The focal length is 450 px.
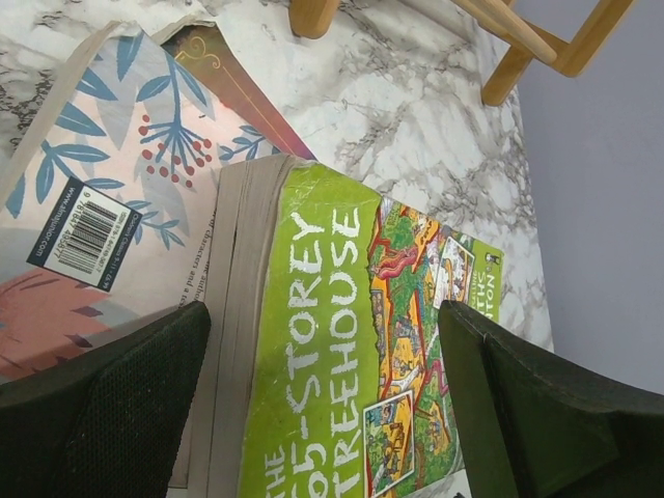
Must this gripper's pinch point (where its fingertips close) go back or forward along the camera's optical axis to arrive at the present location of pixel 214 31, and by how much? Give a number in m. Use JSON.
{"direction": "forward", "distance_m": 0.055}

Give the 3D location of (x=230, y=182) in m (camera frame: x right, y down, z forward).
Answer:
(-0.035, -0.023, 0.159)

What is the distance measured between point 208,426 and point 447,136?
1.353 ft

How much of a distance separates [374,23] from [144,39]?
0.964ft

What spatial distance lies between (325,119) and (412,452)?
0.735 ft

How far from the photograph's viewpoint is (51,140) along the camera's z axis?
123 millimetres

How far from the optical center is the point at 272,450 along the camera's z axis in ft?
0.475

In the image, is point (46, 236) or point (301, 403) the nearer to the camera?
point (46, 236)

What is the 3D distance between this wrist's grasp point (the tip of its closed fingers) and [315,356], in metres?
0.021

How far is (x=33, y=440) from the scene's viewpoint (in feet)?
0.207

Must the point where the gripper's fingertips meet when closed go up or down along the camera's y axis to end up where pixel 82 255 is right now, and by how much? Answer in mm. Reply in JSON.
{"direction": "up", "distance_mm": 19}

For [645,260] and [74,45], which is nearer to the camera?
[74,45]

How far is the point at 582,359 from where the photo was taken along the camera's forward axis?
719 mm

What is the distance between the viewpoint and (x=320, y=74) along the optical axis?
32.3 centimetres

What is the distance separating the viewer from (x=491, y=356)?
0.098 m

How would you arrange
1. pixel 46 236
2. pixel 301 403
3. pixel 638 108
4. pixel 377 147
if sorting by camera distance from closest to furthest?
pixel 46 236 → pixel 301 403 → pixel 377 147 → pixel 638 108

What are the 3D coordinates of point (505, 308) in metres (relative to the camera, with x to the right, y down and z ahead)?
(0.222, 0.076, 0.566)

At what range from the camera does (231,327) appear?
0.480 ft

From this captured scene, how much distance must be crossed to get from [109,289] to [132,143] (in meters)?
0.045

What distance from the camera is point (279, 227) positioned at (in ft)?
0.485

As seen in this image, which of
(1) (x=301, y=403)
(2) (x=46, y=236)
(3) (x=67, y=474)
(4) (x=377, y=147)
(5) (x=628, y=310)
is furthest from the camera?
(5) (x=628, y=310)

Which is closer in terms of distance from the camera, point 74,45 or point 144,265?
point 144,265

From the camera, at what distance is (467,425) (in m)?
0.116

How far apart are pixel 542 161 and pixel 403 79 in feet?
1.334

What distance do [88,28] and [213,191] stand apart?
0.109 m

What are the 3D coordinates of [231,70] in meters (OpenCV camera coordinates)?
(-0.047, -0.084, 0.212)

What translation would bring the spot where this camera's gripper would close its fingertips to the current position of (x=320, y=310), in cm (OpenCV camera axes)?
(-0.1, 0.2, 1.3)
